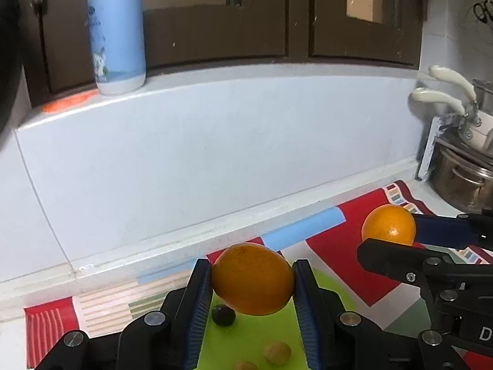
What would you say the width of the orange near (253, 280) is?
approximately 0.033 meters
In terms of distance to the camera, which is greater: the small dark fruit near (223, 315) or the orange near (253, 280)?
the small dark fruit
